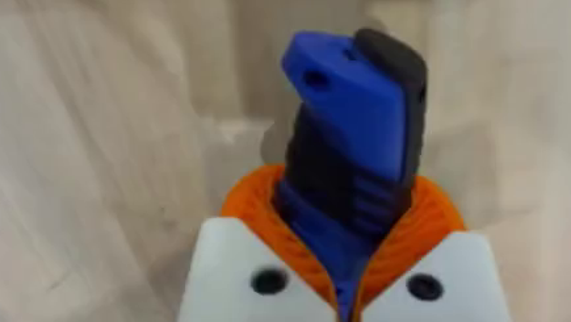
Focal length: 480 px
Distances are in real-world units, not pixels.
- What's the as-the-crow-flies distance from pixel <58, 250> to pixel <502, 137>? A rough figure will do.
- About 24cm.
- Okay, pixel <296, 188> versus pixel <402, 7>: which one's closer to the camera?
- Pixel <296, 188>.
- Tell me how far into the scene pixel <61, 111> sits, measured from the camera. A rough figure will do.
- About 22cm.
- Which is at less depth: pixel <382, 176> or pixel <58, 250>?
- Pixel <382, 176>.
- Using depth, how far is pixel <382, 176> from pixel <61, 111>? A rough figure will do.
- About 15cm.
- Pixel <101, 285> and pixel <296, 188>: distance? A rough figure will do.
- About 16cm.
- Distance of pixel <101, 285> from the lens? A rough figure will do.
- About 28cm.
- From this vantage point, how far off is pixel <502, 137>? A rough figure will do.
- About 25cm.
